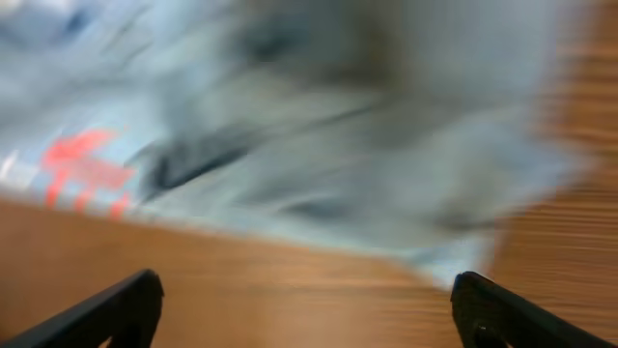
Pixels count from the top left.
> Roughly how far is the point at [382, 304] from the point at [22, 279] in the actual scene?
0.32m.
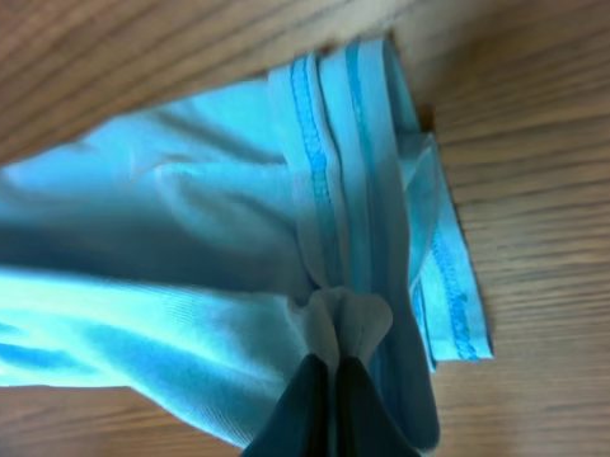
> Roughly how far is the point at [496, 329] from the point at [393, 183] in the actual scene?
0.11m.
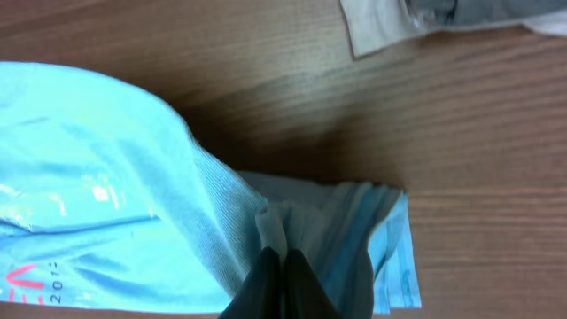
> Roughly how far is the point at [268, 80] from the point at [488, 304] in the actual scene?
0.30m.
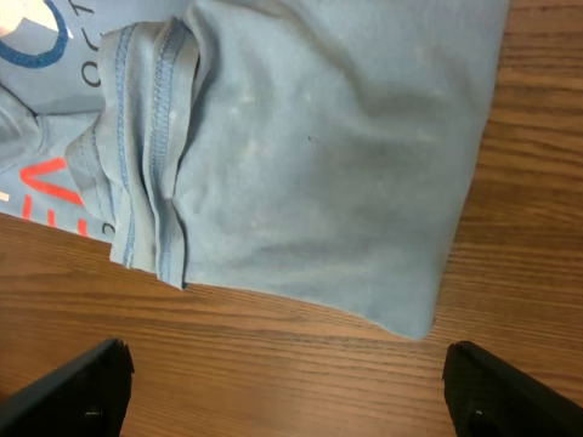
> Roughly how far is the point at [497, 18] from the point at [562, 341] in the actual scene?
0.18m.
